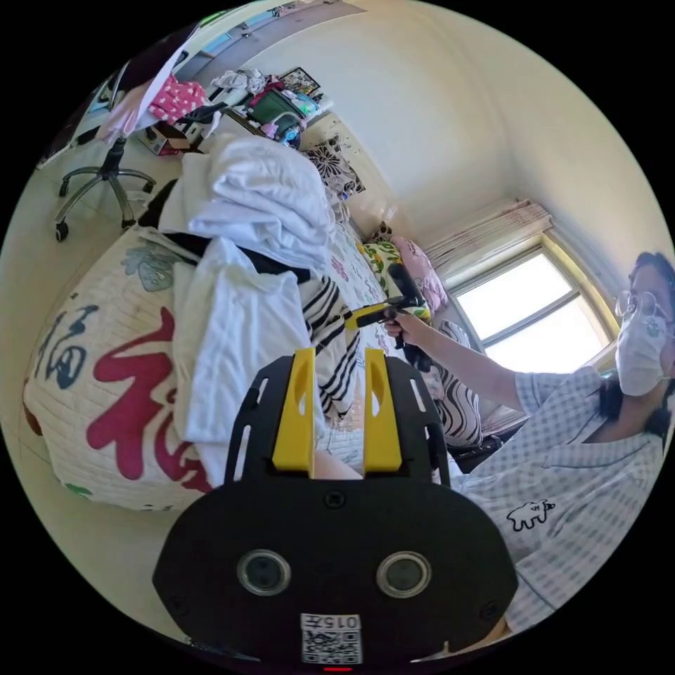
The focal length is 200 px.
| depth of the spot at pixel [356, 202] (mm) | 1508 |
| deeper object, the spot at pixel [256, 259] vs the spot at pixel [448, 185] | spot at pixel [448, 185] |
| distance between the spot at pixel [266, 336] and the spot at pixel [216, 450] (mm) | 135 |
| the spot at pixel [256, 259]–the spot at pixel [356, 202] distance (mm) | 1718 |
